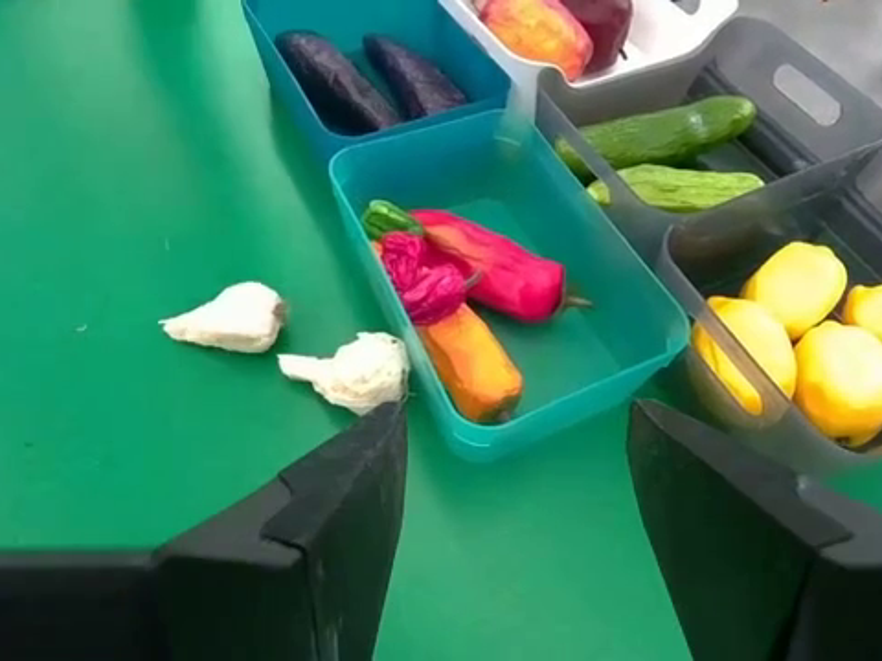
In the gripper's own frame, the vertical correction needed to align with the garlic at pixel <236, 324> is 53 mm down.
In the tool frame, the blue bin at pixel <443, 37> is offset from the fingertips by 26 mm to the left, 102 mm up and 373 mm forward.
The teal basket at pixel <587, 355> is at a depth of 346 mm.
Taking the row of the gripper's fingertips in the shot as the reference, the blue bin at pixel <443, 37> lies above it.
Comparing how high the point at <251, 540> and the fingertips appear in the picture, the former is lower.
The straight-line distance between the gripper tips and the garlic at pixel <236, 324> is 248 mm.
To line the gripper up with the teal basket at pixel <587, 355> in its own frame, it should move 60 mm to the right and 79 mm down.
